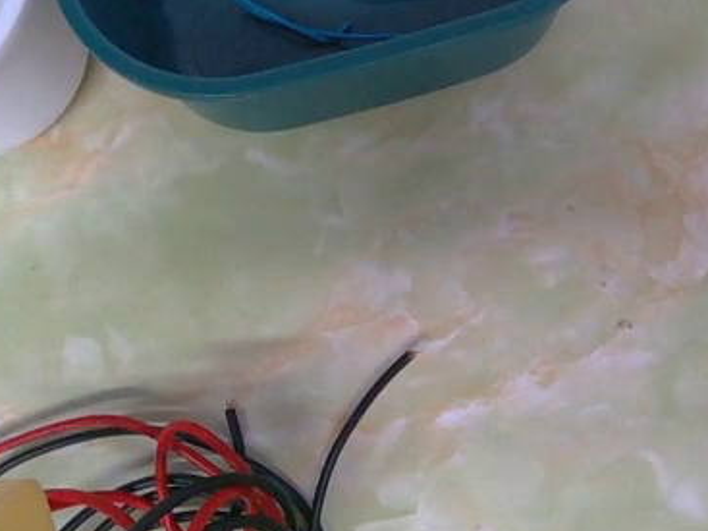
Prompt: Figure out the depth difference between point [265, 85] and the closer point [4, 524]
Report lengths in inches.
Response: 4.1

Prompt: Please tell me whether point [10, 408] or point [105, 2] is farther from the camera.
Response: point [10, 408]

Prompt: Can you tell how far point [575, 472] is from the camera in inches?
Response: 9.2

